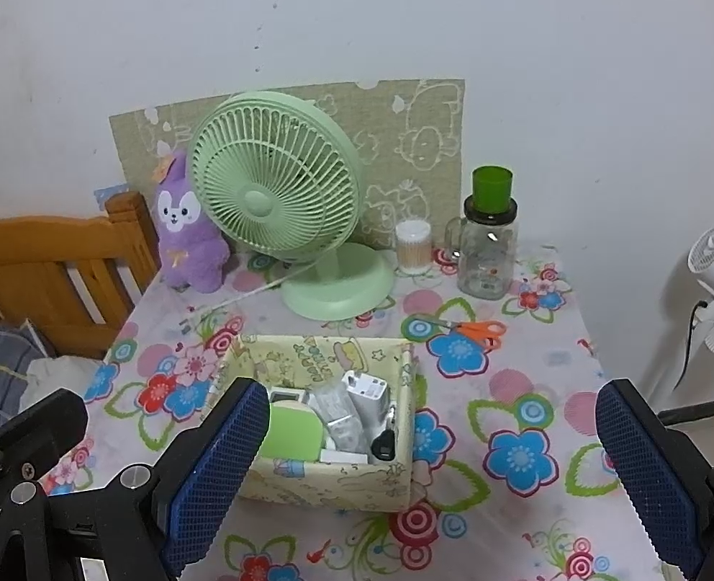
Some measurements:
**Give a pixel on the pale yellow patterned box, and its distance along the optical axis in centimetres. It may not be in the frame, in which case answer "missing".**
column 327, row 483, 36.1 cm

**What's the length of the vector from pixel column 619, row 79 to the green rounded case at pixel column 289, row 436? It may not be in the frame, in which case answer "missing".**
65.9 cm

**Camera-to-white charger at pixel column 372, row 396 range? It may not be in the frame, in which case answer "missing".**
44.6 cm

**Where in the image do you see the green desk fan, and how far from the camera (in centimetres)? It may not be in the frame, in which case answer "missing".**
column 284, row 187, 45.6 cm

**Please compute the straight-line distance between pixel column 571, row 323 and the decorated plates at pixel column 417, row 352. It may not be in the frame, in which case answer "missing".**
missing

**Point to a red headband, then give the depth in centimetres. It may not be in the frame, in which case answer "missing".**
missing

